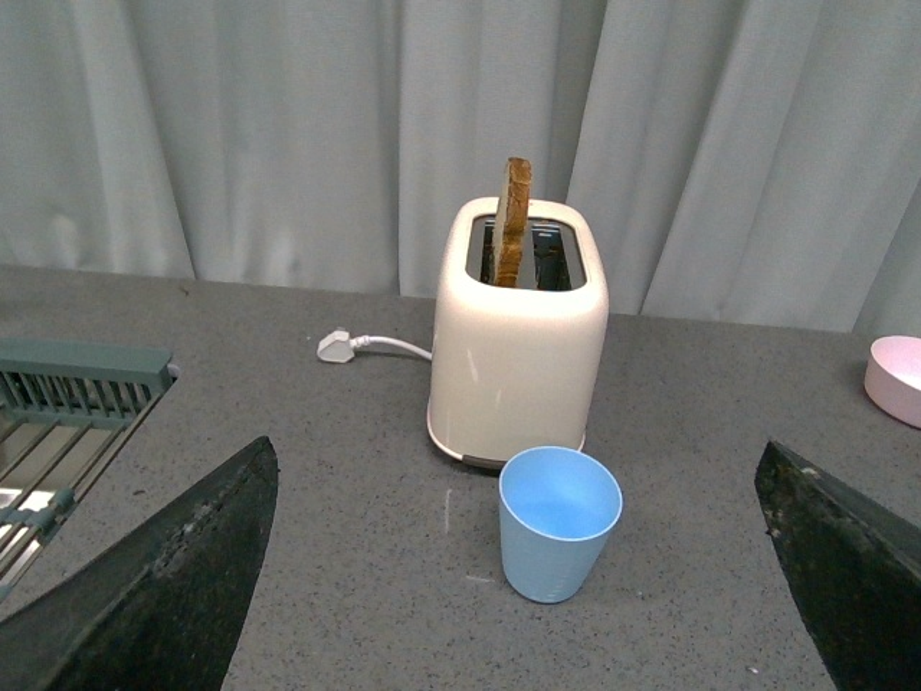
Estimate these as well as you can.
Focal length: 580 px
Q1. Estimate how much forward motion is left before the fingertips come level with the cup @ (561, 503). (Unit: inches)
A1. 8.8 inches.

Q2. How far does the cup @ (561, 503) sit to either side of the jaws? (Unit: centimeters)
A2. Right: 6.3 centimeters.

